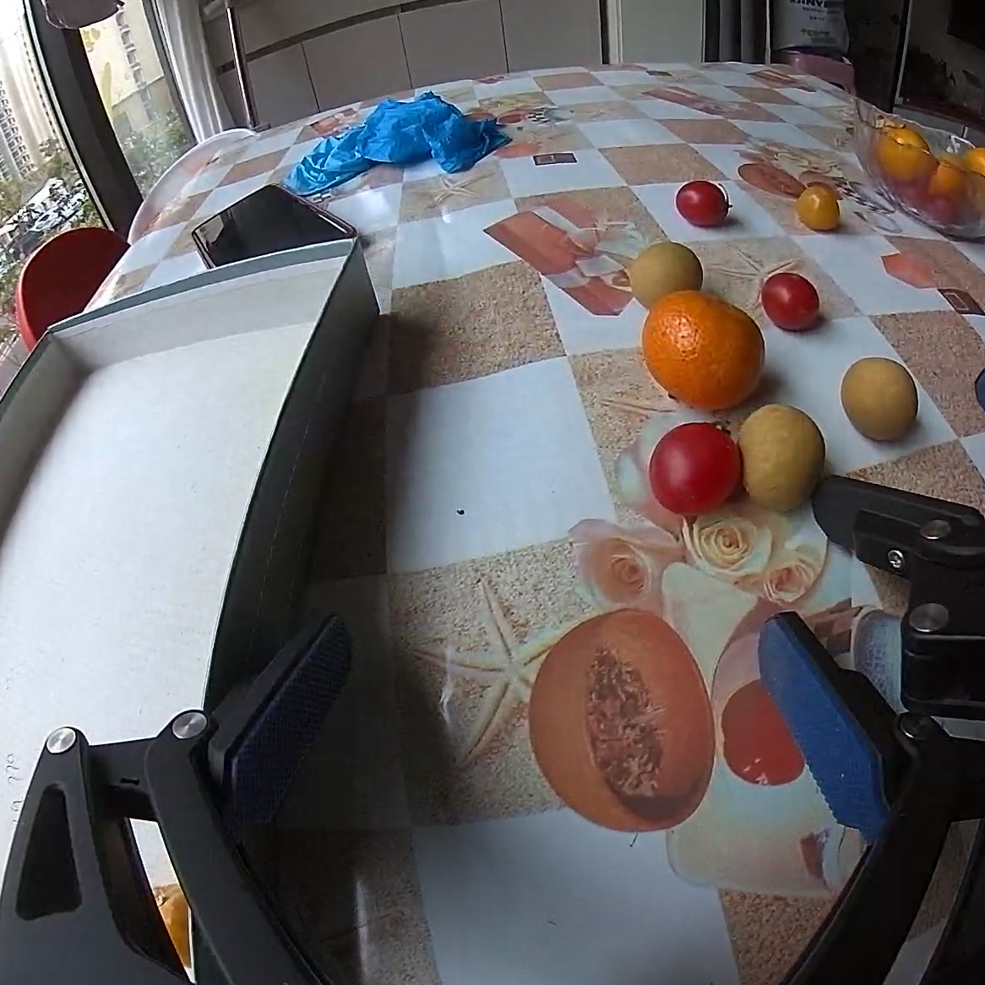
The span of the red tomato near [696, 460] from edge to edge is 1 inch.
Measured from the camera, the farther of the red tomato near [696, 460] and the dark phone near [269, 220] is the dark phone.
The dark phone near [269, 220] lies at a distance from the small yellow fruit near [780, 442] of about 12 inches.
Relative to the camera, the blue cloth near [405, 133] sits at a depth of 11 inches.
